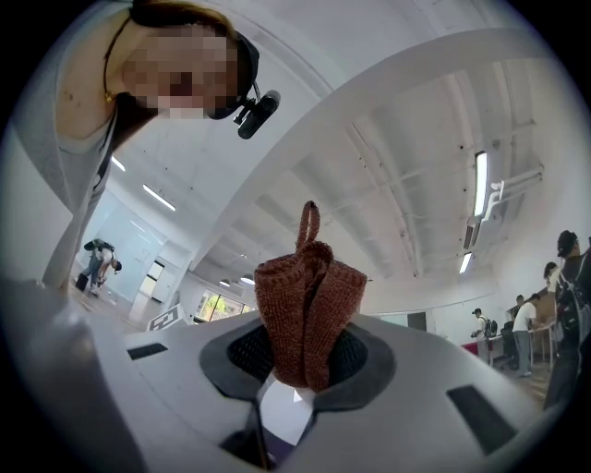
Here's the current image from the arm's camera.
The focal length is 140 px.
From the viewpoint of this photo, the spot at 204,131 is 7.5 ft away.
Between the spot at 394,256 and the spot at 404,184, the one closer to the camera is the spot at 404,184.
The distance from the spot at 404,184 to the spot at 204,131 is 14.1 ft.
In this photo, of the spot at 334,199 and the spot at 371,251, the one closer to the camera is the spot at 334,199.
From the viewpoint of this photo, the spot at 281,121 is 6.5 ft away.
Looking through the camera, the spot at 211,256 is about 22.9 ft away.
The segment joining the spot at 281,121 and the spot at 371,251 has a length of 13.8 ft.
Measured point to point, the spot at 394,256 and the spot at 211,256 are 28.0 ft apart.
